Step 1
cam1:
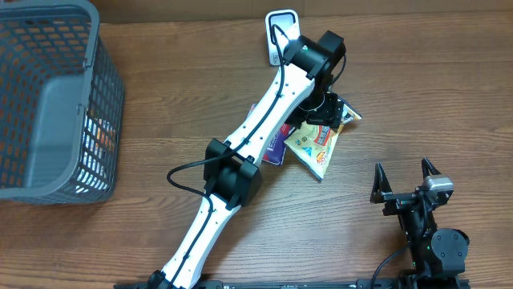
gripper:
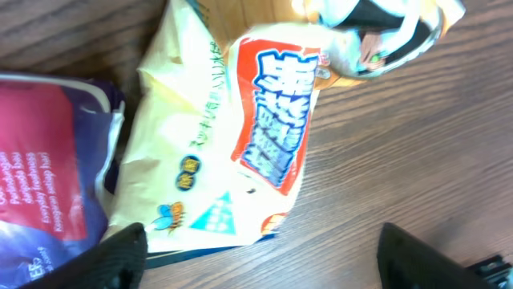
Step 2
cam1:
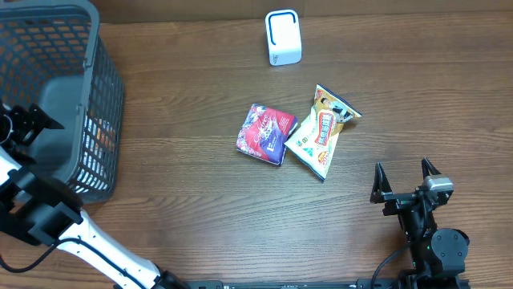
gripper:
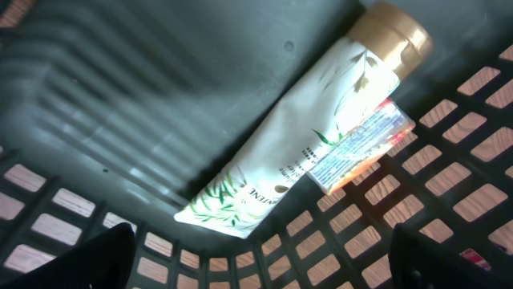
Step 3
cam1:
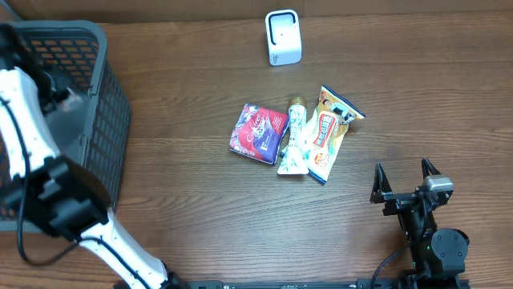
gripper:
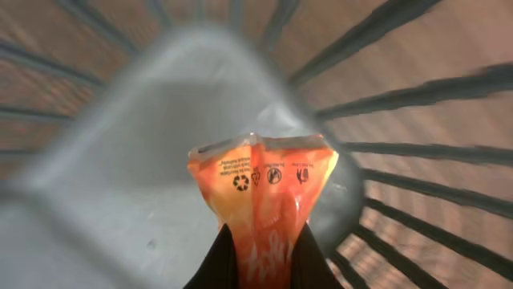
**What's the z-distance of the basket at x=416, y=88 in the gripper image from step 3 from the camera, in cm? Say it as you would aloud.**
eleven centimetres

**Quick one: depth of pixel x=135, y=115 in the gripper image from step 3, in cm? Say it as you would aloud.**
twenty-three centimetres

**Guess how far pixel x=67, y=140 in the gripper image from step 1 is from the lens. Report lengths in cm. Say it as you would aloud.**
eleven centimetres

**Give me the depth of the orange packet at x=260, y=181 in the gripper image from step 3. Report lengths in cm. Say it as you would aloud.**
seven centimetres

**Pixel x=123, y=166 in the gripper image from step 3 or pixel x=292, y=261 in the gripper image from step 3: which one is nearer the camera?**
pixel x=292, y=261 in the gripper image from step 3

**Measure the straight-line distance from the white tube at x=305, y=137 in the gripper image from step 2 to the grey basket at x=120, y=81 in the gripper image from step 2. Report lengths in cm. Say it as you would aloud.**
thirteen centimetres

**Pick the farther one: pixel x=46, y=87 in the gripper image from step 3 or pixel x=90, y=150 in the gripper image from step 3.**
pixel x=90, y=150 in the gripper image from step 3

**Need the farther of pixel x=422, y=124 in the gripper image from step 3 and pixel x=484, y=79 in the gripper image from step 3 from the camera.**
pixel x=422, y=124 in the gripper image from step 3

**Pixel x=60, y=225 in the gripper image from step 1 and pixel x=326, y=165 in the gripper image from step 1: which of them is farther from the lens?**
pixel x=326, y=165 in the gripper image from step 1

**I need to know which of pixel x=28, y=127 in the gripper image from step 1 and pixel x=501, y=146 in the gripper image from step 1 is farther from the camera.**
pixel x=501, y=146 in the gripper image from step 1

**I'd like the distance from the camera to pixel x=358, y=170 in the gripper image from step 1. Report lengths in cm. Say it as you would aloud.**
twenty-two centimetres

